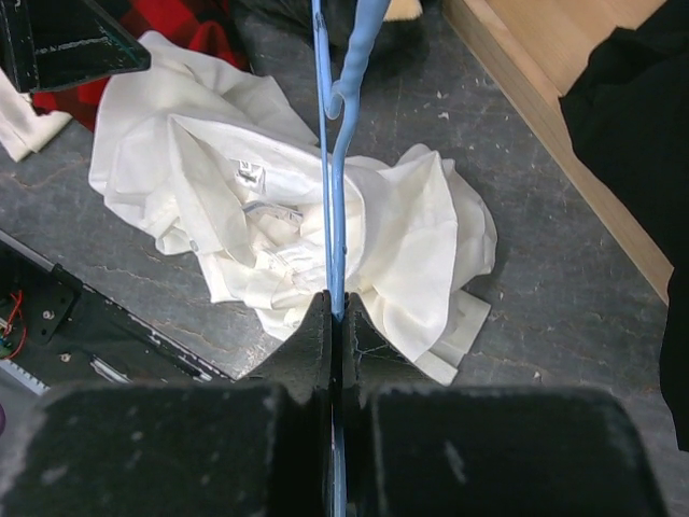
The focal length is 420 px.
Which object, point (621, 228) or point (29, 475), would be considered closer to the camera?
point (29, 475)

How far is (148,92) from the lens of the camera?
1.396 ft

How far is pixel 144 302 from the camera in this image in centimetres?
46.4

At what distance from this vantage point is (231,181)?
0.35m

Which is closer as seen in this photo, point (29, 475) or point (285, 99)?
point (29, 475)

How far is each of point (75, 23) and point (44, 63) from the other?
0.094ft

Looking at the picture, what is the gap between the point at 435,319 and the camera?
31.4 cm

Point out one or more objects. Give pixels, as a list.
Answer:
- light-blue hanger [336, 217]

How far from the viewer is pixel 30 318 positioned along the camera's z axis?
474 mm

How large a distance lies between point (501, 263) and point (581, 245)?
0.257 ft

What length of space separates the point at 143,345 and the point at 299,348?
16.62 inches

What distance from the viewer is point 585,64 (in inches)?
16.81

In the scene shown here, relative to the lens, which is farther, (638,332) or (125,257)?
(125,257)

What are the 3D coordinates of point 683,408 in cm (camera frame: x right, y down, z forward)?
(21.2, 9.3, 26.0)

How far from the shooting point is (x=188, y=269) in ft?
1.52

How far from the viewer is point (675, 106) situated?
239 millimetres

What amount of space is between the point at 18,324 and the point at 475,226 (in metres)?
0.51

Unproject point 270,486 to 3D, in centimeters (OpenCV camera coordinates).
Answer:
(-0.5, 1.7, 3.1)
